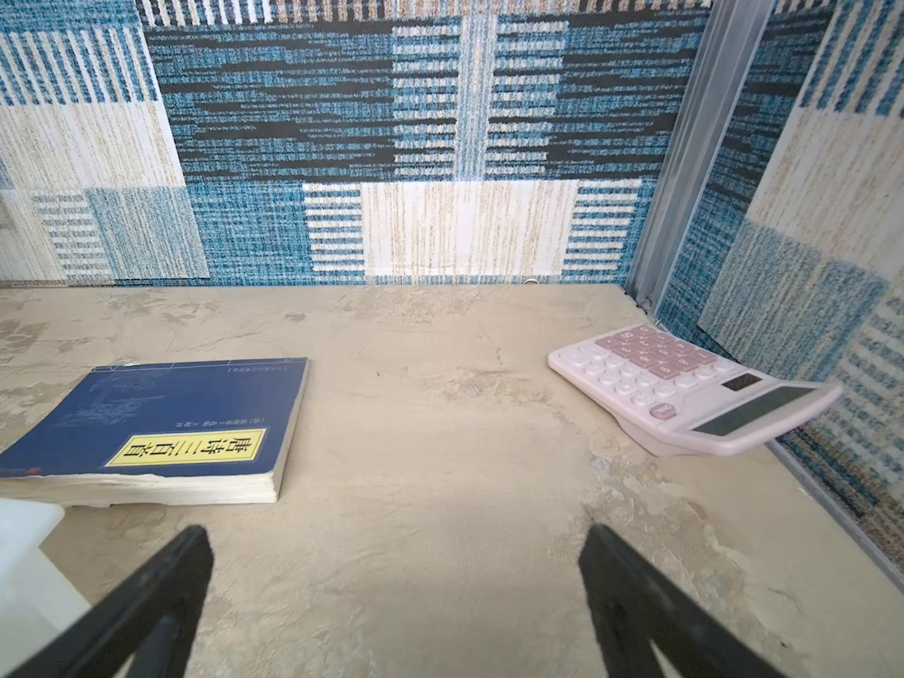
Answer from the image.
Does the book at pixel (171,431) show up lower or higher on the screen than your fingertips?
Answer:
Higher
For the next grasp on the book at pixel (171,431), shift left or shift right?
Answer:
Left
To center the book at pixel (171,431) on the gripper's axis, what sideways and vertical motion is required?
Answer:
6.1 in left / 3.5 in down
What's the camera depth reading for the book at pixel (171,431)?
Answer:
10.4 in
